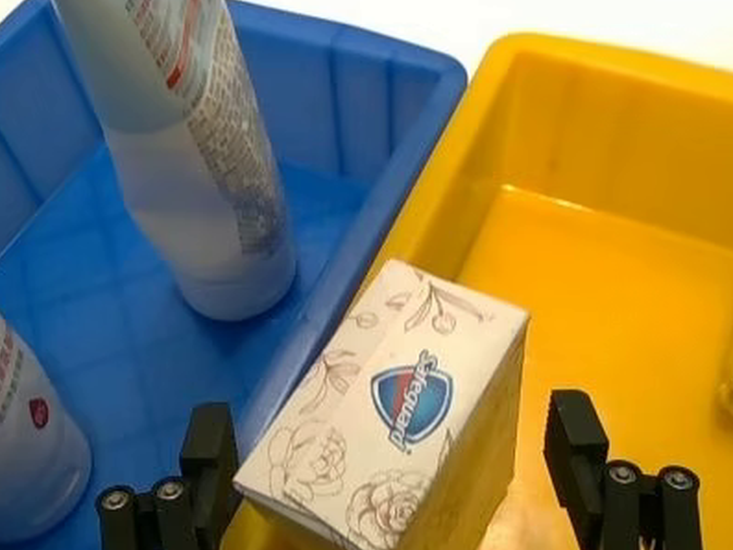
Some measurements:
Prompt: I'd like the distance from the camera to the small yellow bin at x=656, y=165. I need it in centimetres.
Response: That's 26.4 centimetres.

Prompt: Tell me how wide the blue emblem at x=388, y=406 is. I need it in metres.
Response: About 0.014 metres, judging by the image.

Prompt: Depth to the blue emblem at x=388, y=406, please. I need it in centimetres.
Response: It's about 12.9 centimetres away.

